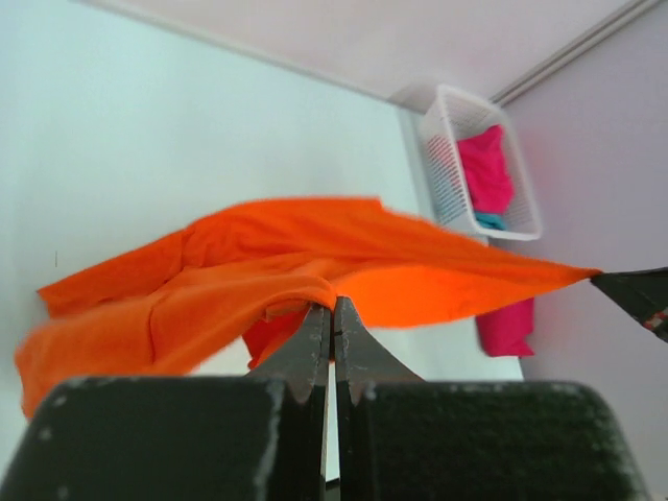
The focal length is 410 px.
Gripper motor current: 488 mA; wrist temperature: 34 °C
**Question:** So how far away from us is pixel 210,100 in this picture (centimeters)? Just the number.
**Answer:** 65.3

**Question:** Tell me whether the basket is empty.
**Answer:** No, there is fabric in it.

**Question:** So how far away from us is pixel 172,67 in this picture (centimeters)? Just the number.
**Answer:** 63.3

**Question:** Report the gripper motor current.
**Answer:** 488 mA

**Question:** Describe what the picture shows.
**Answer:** A dark gripper in the foreground and another at the right edge hold an orange cloth over a white surface, with a white basket holding pink and teal fabric nearby.

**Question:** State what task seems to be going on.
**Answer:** Two grippers seem to be spreading out or folding a piece of cloth.

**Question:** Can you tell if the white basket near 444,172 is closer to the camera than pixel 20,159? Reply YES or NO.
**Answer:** NO

